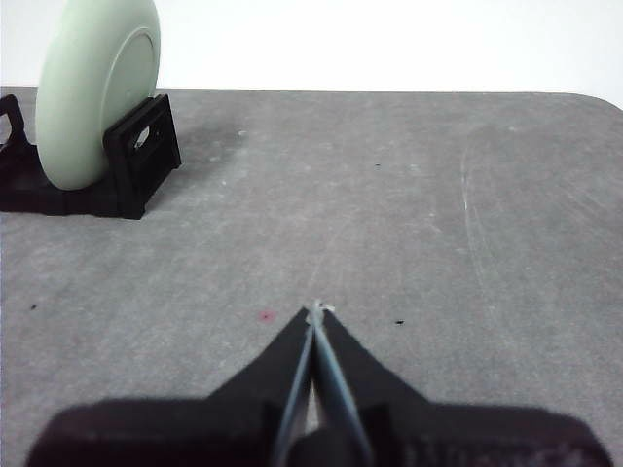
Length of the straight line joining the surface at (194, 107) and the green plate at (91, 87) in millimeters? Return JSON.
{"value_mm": 333}
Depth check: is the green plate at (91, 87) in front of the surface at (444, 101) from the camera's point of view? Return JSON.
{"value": true}
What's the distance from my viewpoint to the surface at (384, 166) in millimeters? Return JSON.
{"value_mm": 482}
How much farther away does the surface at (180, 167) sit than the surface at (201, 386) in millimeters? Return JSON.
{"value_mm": 233}
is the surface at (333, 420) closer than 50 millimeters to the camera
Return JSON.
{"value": false}
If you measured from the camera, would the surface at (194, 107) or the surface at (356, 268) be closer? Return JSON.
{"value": "surface at (356, 268)"}
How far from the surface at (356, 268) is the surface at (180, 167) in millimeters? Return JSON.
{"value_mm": 251}
